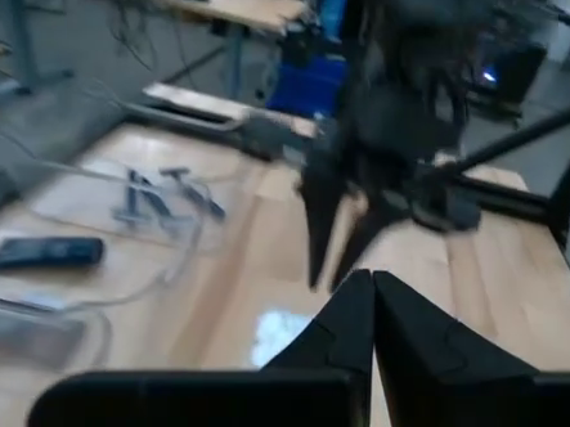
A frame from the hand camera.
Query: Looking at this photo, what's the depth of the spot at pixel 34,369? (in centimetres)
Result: 35.4 cm.
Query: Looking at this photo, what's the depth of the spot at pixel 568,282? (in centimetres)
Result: 53.6 cm.
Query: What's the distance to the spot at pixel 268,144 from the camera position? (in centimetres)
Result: 27.9 cm.
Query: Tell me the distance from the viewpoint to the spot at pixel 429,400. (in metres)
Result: 0.060 m.
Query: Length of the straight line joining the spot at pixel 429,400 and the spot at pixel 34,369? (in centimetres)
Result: 38.0 cm.
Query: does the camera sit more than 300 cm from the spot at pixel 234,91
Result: No.
